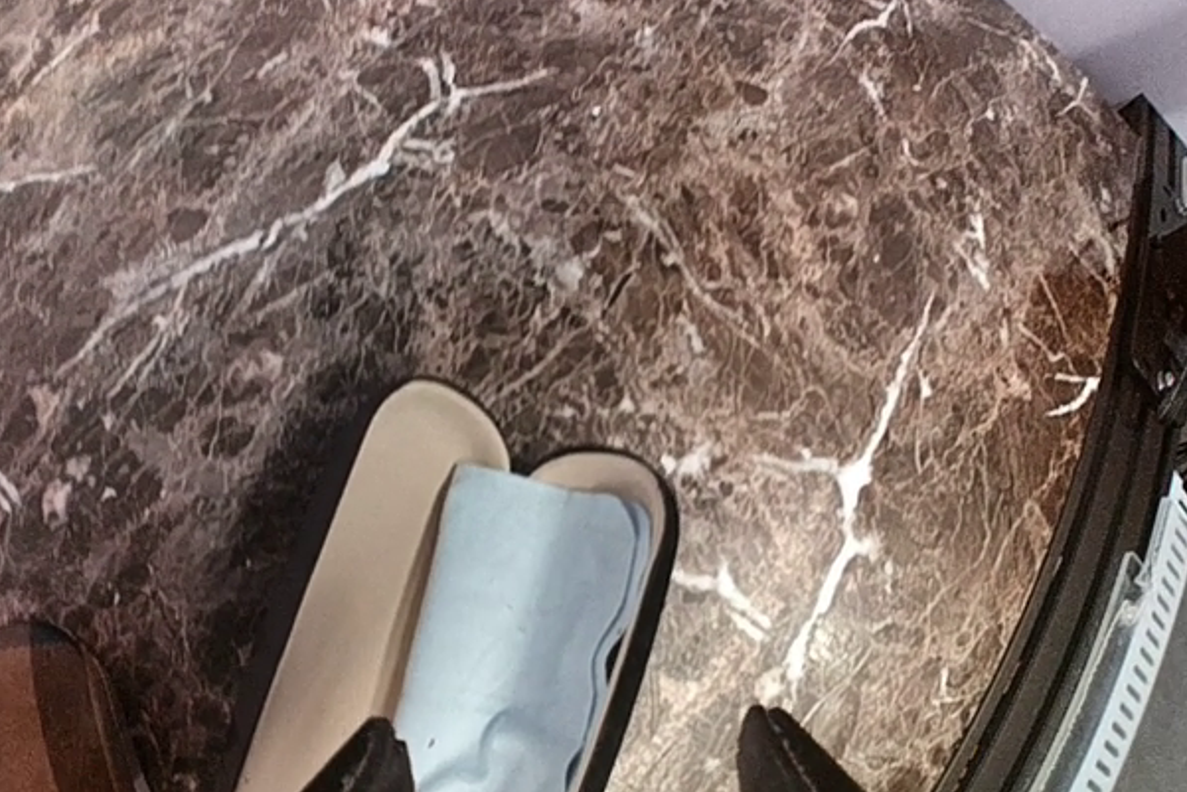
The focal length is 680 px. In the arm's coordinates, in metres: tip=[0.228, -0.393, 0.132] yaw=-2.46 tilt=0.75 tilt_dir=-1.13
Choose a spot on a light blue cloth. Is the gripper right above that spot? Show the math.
Light blue cloth: pixel (536, 581)
Going straight down, the gripper lands at: (503, 672)
Gap right in the image ≈ 0.011 m
Gap up in the image ≈ 0.027 m
Image right, in the arm's axes = (cos(yaw), sin(yaw)) = (cos(-2.46), sin(-2.46)) = (-0.777, -0.630)
Image up, in the arm's axes = (-sin(yaw), cos(yaw)) = (0.630, -0.777)
Move = gap right * image right + gap up * image up = 0.011 * (-0.777, -0.630) + 0.027 * (0.630, -0.777) = (0.008, -0.028) m
Goal = tip + move = (0.228, -0.393) + (0.008, -0.028) = (0.236, -0.421) m
Distance to move = sqrt(0.008^2 + (-0.028)^2) = 0.029 m
Lined up (within 0.02 m)? 0.029 >= 0.02, so no
